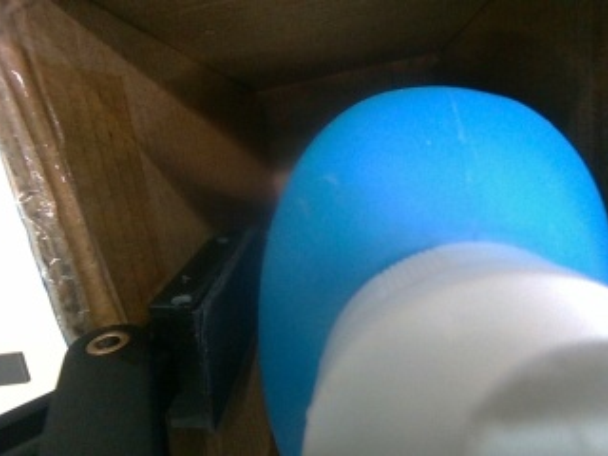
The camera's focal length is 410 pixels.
- How much farther away does pixel x=10, y=282 sit than pixel x=80, y=253?
- Approximately 20.8 cm
- Tell me the distance between pixel x=19, y=234 and pixel x=80, y=253.
- Approximately 24.3 cm
- Quick one: depth of pixel x=90, y=190?
- Approximately 7.2 cm
- Give the depth of pixel x=185, y=126 relative to the camera.
- Approximately 11.4 cm
- Depth of pixel x=19, y=234 minus depth of pixel x=59, y=244?
- Approximately 20.3 cm
